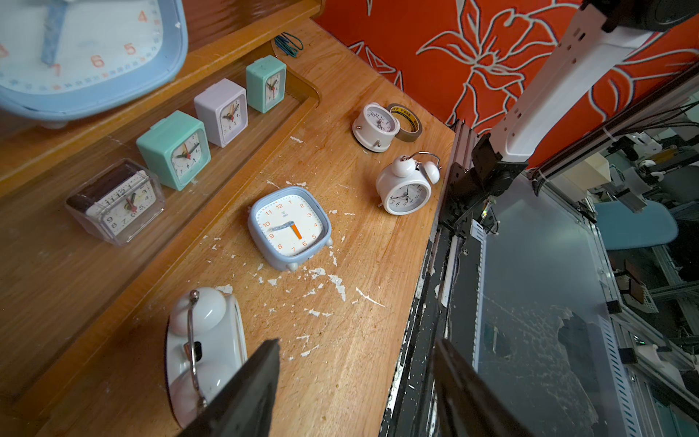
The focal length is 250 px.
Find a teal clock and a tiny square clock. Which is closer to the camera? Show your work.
Teal clock: at (173, 146), depth: about 24.9 cm
Tiny square clock: at (117, 202), depth: about 21.6 cm
Compare the depths: 21.6 < 24.9
Closer: tiny square clock
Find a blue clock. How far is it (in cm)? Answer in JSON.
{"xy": [86, 55], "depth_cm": 13.7}
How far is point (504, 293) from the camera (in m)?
0.464
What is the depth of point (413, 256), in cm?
41.4
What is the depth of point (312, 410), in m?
0.259
